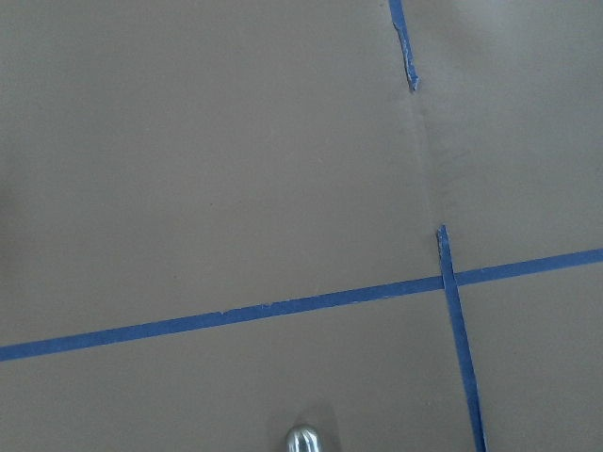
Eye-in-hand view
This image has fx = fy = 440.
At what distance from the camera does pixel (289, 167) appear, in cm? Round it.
33 cm
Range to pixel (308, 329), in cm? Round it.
31 cm
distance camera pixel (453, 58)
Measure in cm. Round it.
34 cm
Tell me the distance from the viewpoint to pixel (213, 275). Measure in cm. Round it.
31 cm
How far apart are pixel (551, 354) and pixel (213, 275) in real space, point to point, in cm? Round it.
25 cm
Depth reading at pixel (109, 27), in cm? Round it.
33 cm
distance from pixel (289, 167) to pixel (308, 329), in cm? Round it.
12 cm
